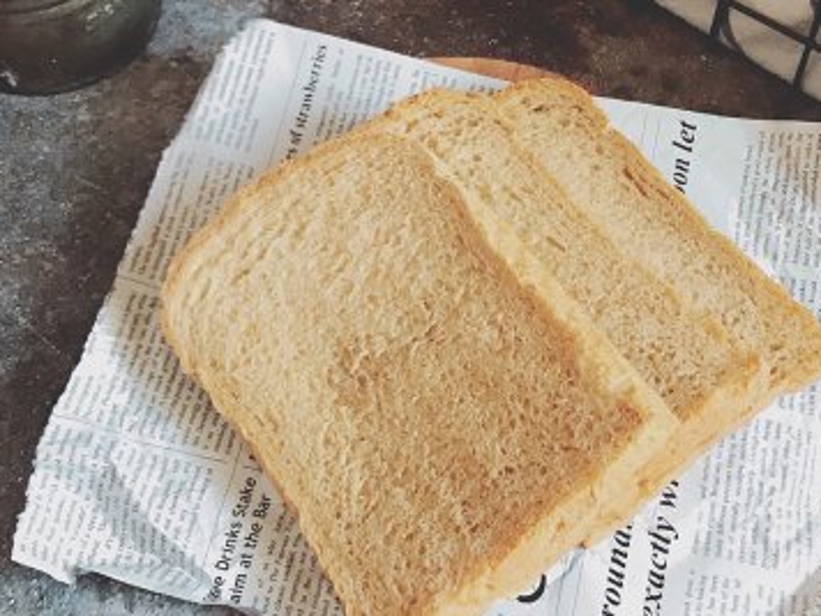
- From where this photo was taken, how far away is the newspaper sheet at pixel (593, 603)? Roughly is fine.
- 458 mm
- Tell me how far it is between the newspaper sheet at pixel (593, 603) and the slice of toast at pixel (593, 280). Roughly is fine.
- 80 mm
